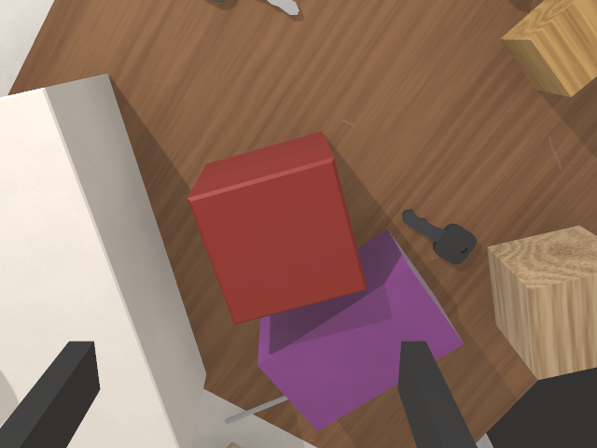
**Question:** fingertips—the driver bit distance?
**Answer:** Measured from the fingertips, the driver bit is 19.8 centimeters away.

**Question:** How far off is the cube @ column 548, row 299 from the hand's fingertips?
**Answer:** Right now, the cube @ column 548, row 299 is 16.6 centimeters from the gripper tips.

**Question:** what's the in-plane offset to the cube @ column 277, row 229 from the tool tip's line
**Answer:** The gripper is lined up with the cube @ column 277, row 229 once it moves 0.5 centimeters right and 0.7 centimeters up.

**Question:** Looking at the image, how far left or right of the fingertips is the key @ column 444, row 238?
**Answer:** Measured sideways from the fingers, the position of the key @ column 444, row 238 is 9.2 centimeters right.

